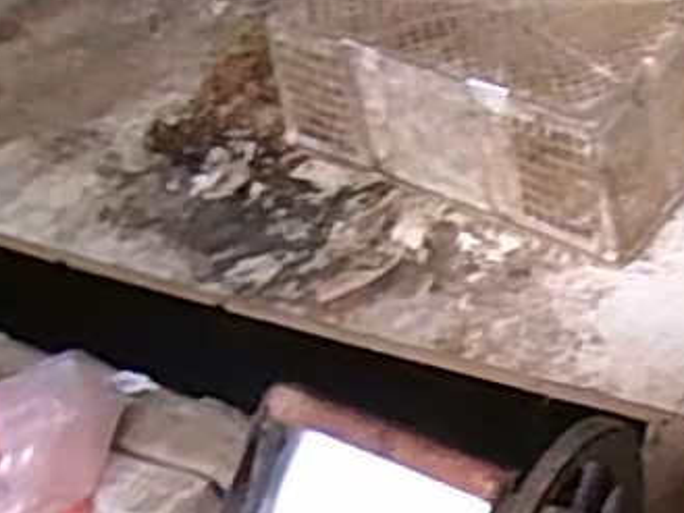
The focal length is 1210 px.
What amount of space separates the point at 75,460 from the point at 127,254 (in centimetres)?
27.2

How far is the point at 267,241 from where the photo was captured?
138.0cm

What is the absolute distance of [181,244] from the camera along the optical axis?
1408 mm

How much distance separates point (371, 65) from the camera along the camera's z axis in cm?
130.6

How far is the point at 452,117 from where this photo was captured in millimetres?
1264

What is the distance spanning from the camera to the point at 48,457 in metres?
1.215

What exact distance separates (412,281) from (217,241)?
0.795 ft

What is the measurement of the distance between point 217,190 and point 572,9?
1.518ft

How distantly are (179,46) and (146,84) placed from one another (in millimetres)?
83

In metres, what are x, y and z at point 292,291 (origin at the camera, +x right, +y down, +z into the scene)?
(-0.050, 0.038, 1.311)

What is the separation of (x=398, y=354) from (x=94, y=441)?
30.5 centimetres

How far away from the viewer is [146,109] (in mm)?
1616

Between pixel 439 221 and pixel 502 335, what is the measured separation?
7.44 inches

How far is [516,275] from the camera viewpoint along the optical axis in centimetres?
124.1

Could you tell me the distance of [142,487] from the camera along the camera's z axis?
1.196 metres

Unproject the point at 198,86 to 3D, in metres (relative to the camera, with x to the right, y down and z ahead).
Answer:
(-0.176, -0.216, 1.629)

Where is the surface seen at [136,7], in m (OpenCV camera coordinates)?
(-0.277, -0.344, 1.798)

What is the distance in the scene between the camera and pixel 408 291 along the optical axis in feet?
4.169
